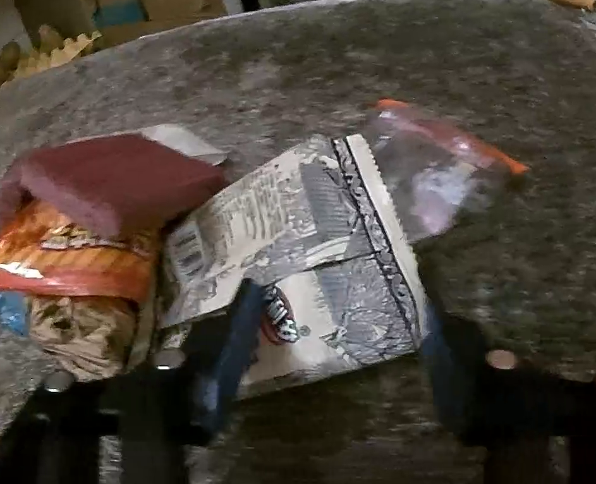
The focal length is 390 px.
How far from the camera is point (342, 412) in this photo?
12.6 cm

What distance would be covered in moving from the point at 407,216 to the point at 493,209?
4.2 cm

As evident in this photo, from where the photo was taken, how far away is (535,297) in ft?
0.431

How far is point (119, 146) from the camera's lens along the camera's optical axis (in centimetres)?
15.7

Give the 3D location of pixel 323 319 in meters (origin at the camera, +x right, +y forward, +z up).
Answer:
(0.007, 0.115, -0.023)

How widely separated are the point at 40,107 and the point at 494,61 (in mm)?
428

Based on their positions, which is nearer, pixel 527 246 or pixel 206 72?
pixel 527 246

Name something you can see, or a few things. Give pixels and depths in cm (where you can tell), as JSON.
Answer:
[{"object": "clear zip bag", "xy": [439, 173]}, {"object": "flat printed paper packet", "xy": [306, 224], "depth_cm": 12.9}, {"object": "orange snack wrapper", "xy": [73, 255], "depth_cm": 13.4}]

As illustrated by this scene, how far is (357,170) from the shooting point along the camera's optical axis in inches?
5.17

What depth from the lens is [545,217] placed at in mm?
149

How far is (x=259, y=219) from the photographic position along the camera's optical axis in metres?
0.142

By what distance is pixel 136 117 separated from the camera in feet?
0.896

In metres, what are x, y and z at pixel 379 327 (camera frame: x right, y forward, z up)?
(0.023, 0.108, -0.025)

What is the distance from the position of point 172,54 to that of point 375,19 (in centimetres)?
18.6

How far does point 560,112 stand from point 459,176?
97 millimetres

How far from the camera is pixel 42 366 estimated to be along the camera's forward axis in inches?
6.33

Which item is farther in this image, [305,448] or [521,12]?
[521,12]

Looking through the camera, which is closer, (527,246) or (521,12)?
(527,246)
